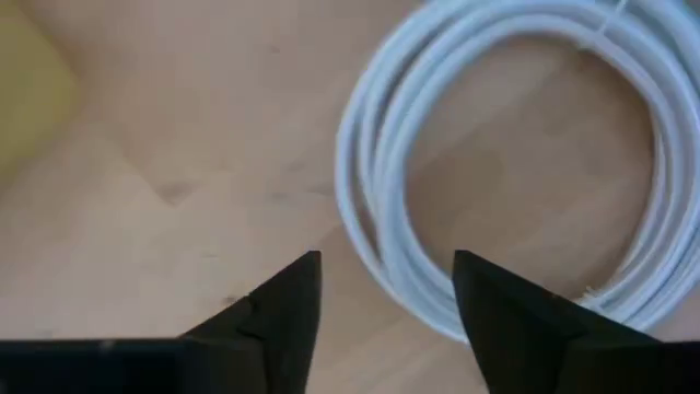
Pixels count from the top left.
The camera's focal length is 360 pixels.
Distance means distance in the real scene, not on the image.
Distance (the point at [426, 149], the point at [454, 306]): 2in
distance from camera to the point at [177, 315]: 6in
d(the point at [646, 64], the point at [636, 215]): 2in
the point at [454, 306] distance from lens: 5in
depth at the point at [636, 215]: 5in
